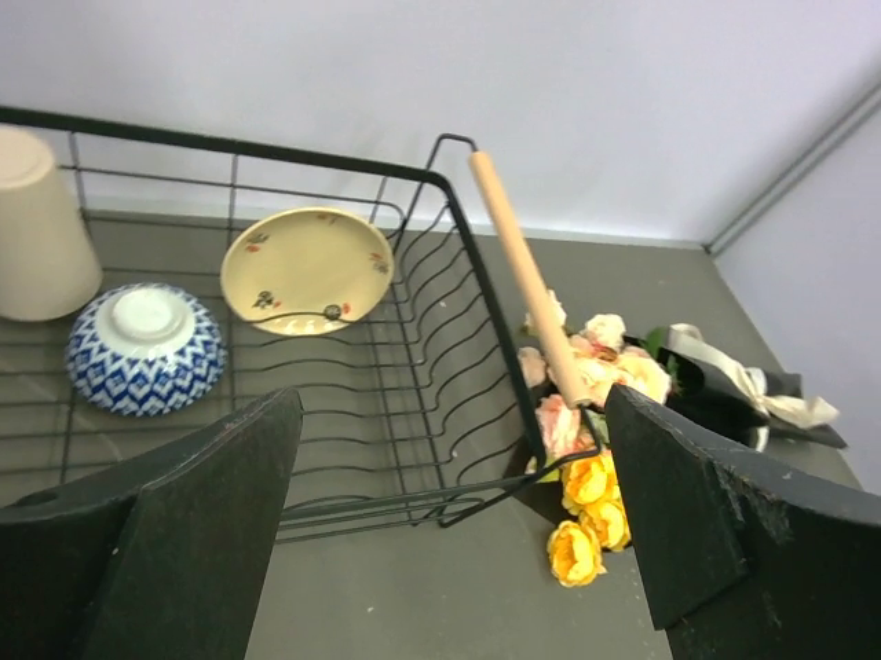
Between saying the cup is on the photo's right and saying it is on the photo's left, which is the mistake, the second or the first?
The first.

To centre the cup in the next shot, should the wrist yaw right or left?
Left.

